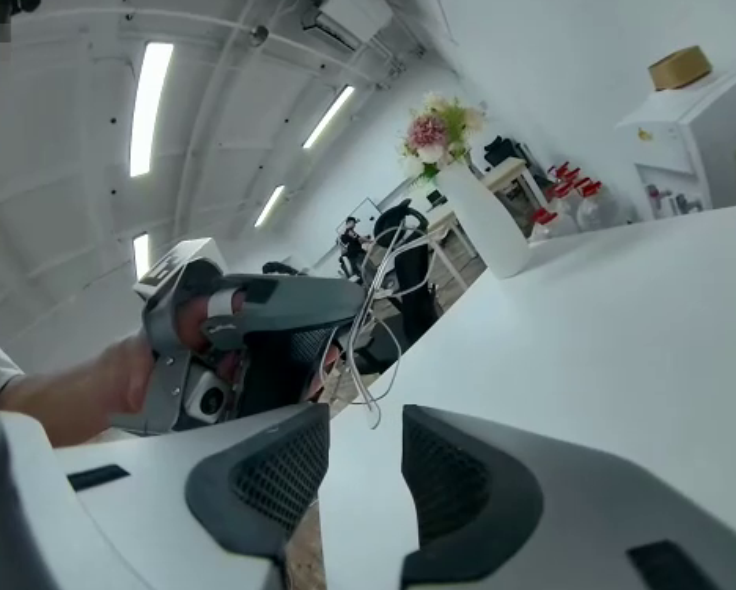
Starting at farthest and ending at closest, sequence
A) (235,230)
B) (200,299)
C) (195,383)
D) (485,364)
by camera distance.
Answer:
(235,230) → (485,364) → (200,299) → (195,383)

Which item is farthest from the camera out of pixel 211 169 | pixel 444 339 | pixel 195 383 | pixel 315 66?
pixel 211 169

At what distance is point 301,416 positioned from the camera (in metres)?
0.09

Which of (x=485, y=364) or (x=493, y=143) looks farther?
(x=493, y=143)

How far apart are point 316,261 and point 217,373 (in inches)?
234.78

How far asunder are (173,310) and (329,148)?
5569mm

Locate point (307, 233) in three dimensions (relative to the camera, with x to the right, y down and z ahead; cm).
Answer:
(-150.9, -152.9, 570.5)

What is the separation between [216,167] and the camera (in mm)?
3176

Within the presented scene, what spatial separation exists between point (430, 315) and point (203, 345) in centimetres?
114.3

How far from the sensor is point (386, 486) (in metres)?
0.24

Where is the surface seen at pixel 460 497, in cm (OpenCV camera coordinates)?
(3.3, 7.4, 6.9)

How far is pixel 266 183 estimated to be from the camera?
4.54 m

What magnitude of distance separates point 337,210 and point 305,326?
5.52m

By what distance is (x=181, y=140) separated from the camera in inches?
90.78

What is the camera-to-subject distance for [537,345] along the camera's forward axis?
0.26 meters

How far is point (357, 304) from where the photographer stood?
0.14 metres

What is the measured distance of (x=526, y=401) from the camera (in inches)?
8.42

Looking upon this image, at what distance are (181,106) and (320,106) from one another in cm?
237.3

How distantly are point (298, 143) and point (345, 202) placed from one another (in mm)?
1637

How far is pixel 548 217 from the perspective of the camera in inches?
45.26

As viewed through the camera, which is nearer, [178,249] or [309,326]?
[309,326]

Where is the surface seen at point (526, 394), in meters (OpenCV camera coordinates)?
(0.170, 0.108, 0.221)

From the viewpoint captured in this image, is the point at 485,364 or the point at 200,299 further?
the point at 485,364
